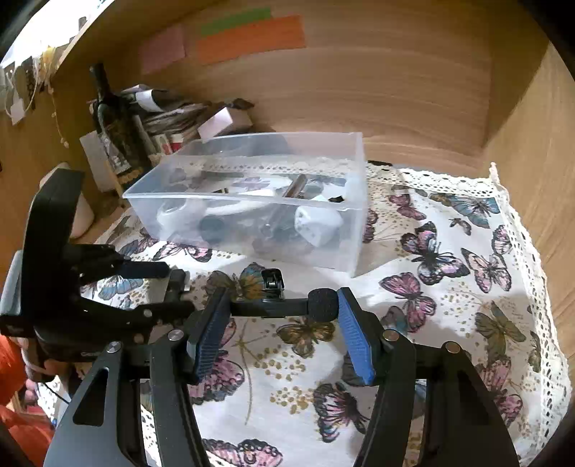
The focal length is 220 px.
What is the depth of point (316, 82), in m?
0.296
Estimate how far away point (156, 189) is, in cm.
25.5
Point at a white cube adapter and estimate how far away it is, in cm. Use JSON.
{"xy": [316, 226], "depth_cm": 16.2}
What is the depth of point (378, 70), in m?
0.246
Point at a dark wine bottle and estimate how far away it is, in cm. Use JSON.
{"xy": [111, 129], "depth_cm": 25.3}
